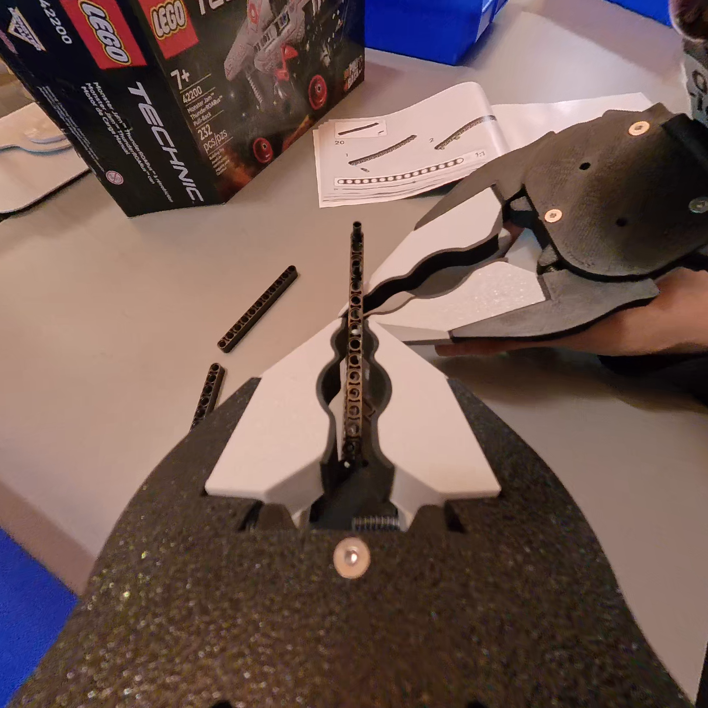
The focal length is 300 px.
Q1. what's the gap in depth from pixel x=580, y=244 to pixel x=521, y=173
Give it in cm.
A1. 2.2 centimetres

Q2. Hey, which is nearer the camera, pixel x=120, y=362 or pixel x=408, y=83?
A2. Pixel x=120, y=362

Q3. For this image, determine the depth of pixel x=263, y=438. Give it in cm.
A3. 7.6 centimetres

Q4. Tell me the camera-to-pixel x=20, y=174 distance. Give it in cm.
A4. 30.4 centimetres

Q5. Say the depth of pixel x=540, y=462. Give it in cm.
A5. 7.1 centimetres

